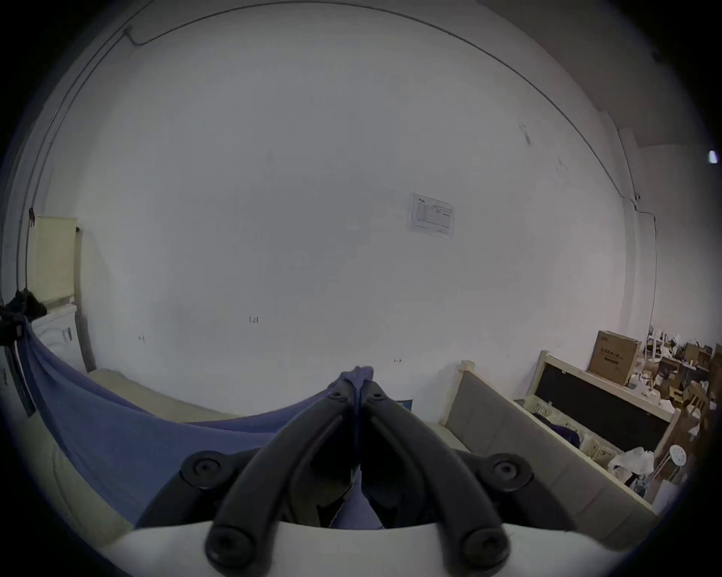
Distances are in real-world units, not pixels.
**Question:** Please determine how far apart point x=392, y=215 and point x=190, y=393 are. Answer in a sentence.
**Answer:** It comes to 48.6 inches.

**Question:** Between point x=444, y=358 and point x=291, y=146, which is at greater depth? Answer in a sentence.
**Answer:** The more distant is point x=444, y=358.

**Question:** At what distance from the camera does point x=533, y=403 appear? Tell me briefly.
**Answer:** About 42.2 inches.

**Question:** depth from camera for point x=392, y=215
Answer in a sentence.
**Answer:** It's about 32.5 inches away.

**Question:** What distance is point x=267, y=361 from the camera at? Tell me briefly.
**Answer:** Close to 31.0 inches.

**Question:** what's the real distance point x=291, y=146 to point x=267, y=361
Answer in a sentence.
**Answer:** I'd say 34.8 inches.

